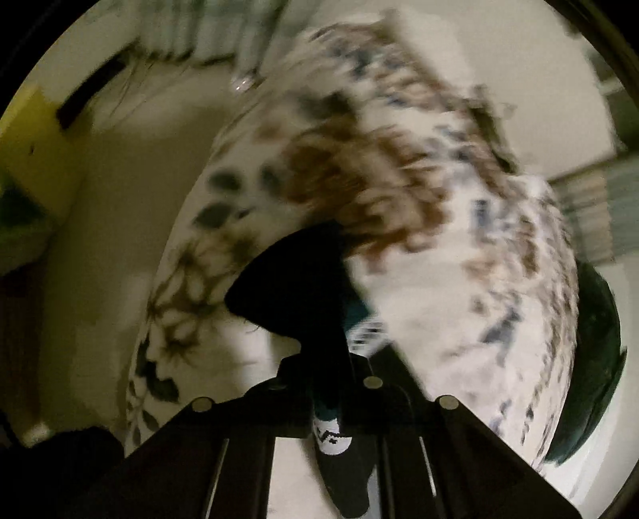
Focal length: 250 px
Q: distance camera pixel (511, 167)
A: roughly 243 mm
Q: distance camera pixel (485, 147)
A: roughly 228 mm
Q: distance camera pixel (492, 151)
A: roughly 233 mm
